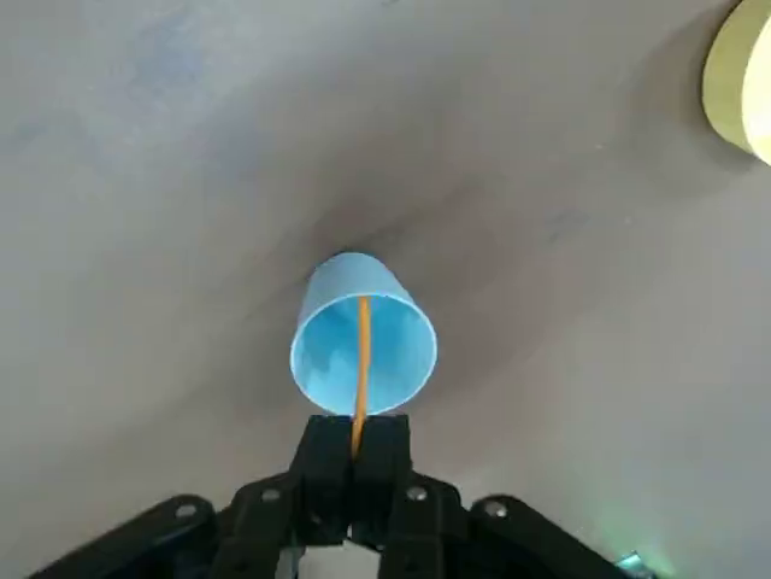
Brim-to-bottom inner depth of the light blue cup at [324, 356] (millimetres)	78 mm
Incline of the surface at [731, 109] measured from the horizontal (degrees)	77 deg
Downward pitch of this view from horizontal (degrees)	63 deg
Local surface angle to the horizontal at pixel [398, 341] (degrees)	82 deg
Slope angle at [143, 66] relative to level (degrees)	0 deg
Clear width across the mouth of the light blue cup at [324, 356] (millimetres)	71 mm
